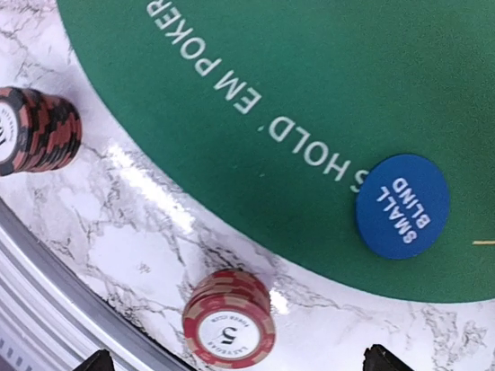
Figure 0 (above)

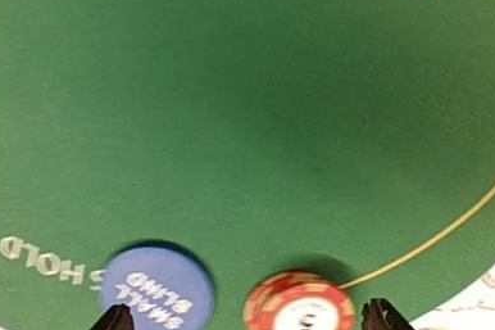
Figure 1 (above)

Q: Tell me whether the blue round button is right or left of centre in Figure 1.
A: left
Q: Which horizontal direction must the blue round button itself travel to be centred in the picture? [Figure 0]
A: left
